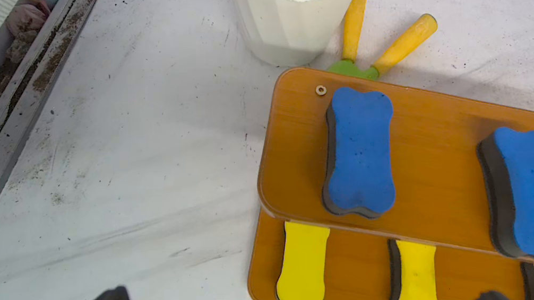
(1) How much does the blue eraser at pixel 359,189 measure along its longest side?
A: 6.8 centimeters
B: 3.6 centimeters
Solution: A
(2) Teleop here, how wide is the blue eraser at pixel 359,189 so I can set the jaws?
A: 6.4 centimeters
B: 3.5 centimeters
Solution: B
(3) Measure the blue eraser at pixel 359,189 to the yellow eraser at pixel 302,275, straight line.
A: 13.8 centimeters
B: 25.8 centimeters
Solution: A
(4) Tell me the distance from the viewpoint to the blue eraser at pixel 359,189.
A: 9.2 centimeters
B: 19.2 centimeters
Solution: B
